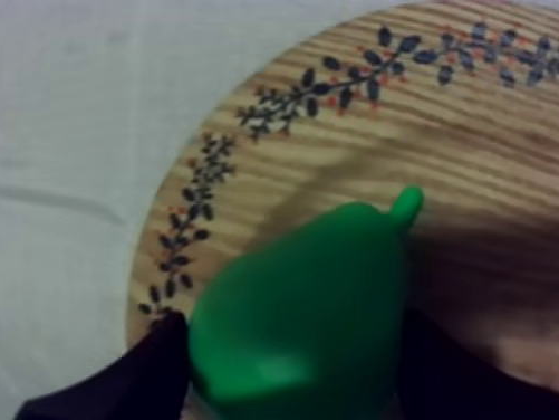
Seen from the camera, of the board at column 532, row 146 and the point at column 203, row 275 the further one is the point at column 203, row 275.
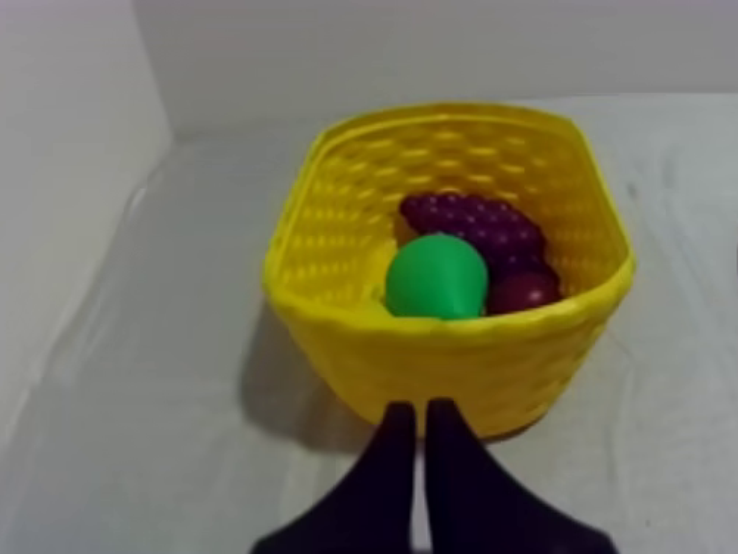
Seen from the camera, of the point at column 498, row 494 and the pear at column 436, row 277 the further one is the pear at column 436, row 277.
